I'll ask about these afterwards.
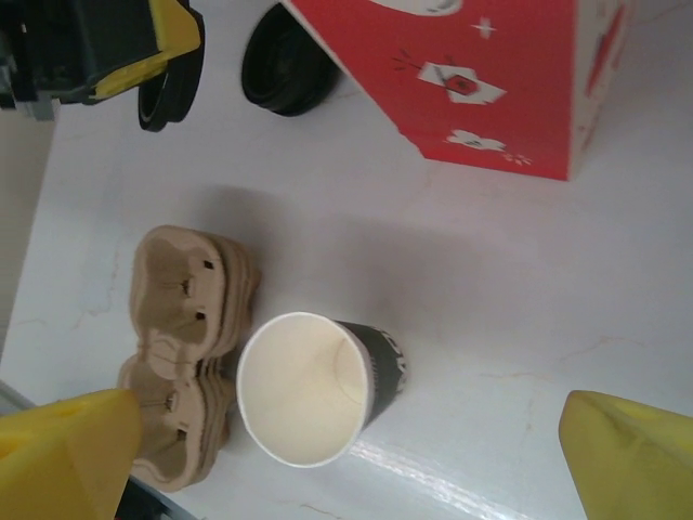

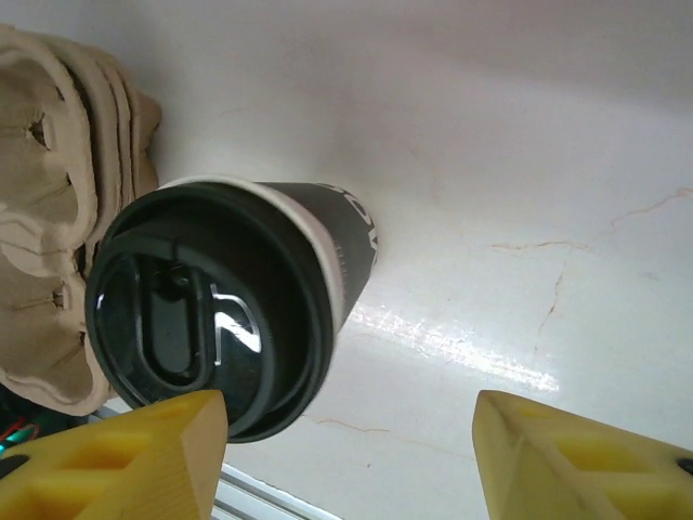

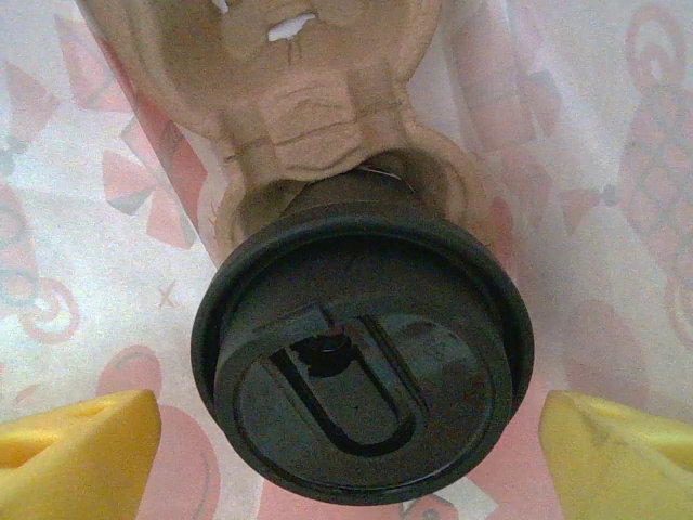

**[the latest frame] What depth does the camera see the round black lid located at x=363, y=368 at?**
roughly 0.096 m

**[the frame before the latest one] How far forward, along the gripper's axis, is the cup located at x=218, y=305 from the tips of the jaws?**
roughly 0.032 m

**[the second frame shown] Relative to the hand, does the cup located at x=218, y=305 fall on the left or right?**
left

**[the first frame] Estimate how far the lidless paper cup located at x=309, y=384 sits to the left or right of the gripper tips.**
0.030 m to the left

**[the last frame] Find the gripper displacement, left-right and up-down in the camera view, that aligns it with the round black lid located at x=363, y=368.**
0.003 m to the right, then 0.007 m up

